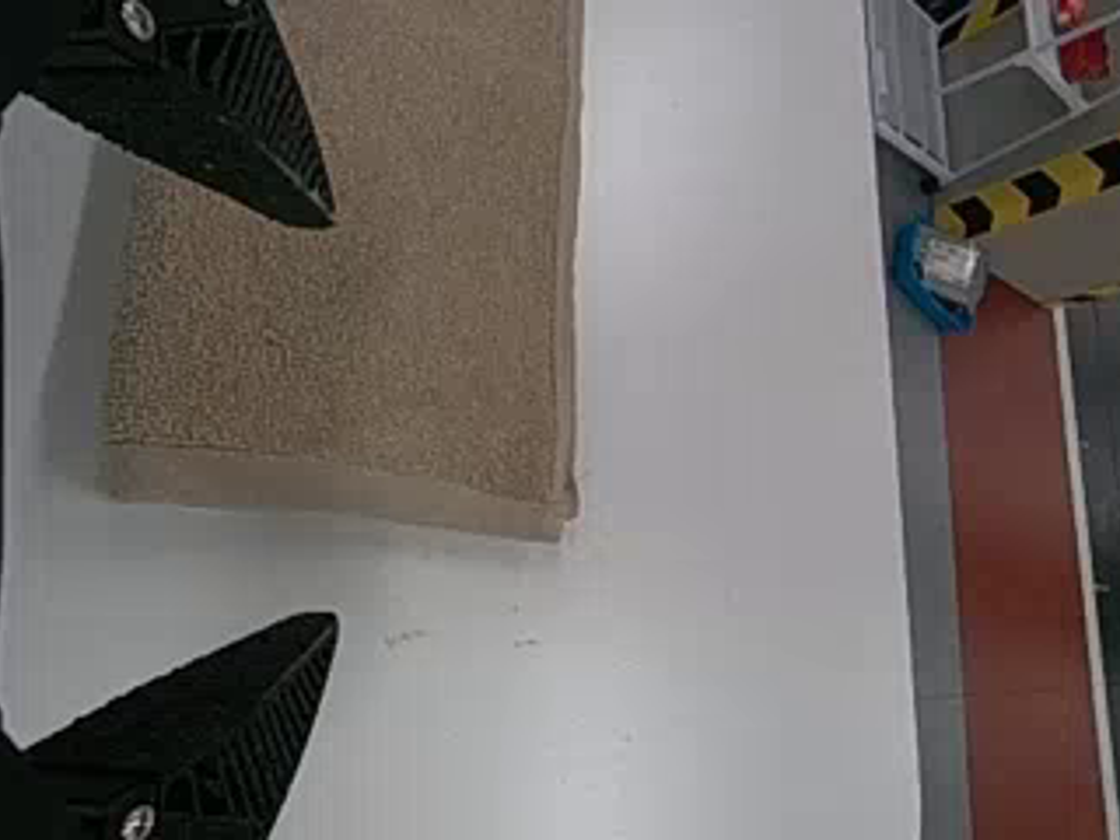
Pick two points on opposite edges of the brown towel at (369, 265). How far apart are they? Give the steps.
True size ≈ 16.1 cm
Opposite edges: (129, 262), (570, 269)
Size in pixels = √((570 - 129)² + (269 - 262)²) = 441 px
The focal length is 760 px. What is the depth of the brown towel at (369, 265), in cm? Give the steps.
Depth = focal length × true size / size in pixels = 760 × 16.1 / 441 = 27.7 cm
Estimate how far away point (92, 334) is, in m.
0.221
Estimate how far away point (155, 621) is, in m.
0.219
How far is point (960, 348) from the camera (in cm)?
231.5
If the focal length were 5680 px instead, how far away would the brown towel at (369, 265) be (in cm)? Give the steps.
Depth = focal length × true size / size in pixels = 5680 × 16.1 / 441 = 207.4 cm
